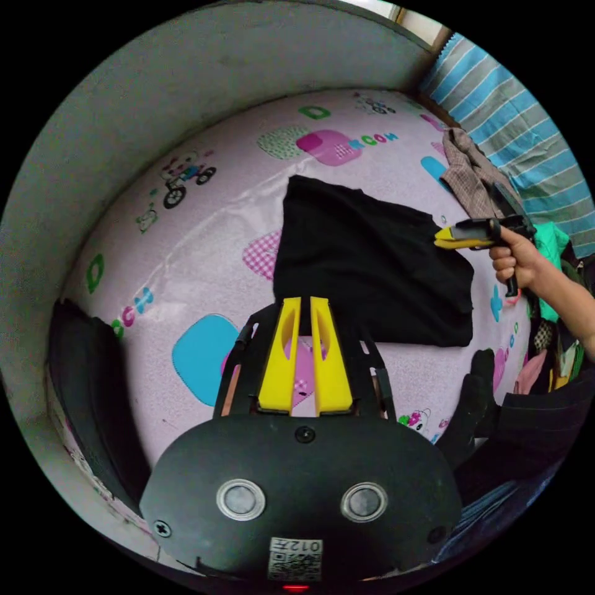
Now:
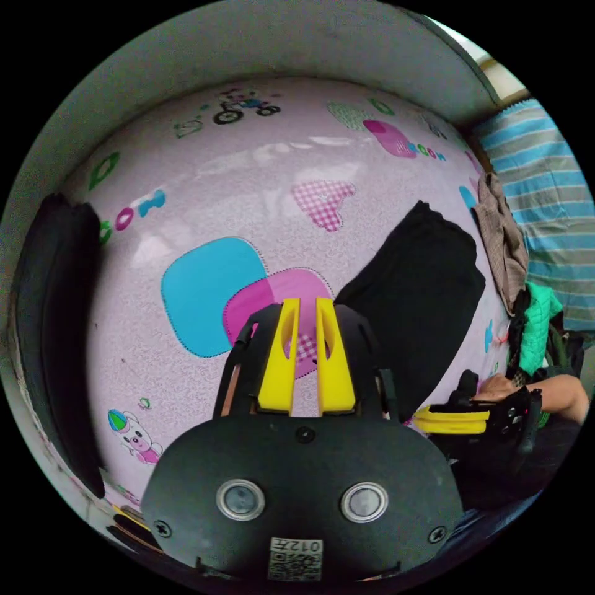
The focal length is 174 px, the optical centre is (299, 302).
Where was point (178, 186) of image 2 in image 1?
[158, 282]
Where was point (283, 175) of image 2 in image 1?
[232, 244]
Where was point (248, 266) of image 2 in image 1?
[228, 334]
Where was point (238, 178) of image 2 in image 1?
[198, 260]
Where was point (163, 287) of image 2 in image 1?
[174, 364]
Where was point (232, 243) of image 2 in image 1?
[210, 320]
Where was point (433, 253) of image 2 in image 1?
[400, 258]
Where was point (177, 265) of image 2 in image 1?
[179, 346]
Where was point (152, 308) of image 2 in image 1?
[172, 380]
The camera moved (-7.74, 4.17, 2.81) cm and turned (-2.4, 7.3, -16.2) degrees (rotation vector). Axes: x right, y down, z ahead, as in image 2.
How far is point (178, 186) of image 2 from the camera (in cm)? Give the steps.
In image 1: (158, 282)
Lens distortion: too large to triangulate
Estimated depth ≈ 16.5 cm
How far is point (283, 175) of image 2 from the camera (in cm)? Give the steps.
In image 1: (232, 244)
Lens distortion: too large to triangulate
Estimated depth ≈ 19.2 cm
